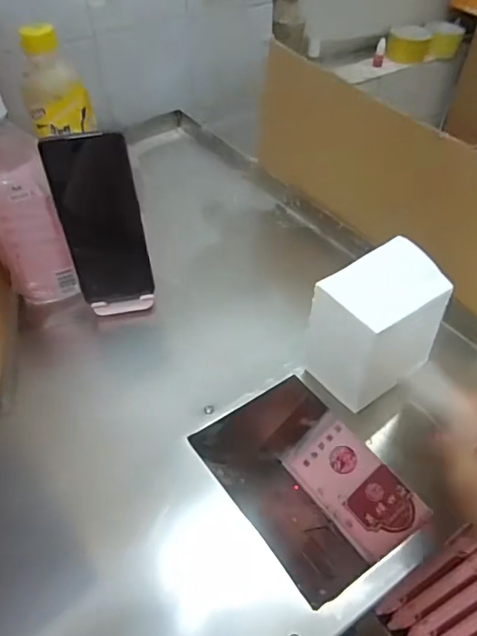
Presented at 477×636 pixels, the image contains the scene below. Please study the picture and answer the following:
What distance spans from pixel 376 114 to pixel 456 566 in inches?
16.57

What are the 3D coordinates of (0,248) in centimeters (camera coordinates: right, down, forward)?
(-23.5, -6.6, 47.1)

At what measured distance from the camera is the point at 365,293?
0.39m

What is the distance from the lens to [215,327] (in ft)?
1.95

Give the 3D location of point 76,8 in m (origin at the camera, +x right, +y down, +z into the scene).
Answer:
(-0.203, -0.381, 0.638)

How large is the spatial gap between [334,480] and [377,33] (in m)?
0.99

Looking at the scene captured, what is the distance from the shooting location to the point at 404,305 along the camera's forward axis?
15.01 inches

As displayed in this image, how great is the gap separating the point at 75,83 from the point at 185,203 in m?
0.20

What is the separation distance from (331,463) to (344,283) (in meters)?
0.23

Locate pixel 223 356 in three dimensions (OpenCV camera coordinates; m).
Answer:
(-0.019, 0.052, 0.597)

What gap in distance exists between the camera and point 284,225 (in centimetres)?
63.3

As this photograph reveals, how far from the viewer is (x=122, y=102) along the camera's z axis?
2.353 feet

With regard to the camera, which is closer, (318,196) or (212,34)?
(318,196)

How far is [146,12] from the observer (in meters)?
0.70

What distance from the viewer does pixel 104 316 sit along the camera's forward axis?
0.52m

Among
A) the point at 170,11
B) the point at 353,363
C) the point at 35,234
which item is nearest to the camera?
the point at 353,363

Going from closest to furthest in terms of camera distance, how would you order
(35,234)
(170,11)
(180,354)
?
(35,234) < (180,354) < (170,11)

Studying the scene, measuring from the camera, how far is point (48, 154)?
43.4 centimetres

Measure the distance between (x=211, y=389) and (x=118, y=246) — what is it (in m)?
0.21

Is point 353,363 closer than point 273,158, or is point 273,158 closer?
point 353,363

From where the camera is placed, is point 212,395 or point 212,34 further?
point 212,34

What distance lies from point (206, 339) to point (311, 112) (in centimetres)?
28.2

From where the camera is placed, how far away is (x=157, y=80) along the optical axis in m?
0.75
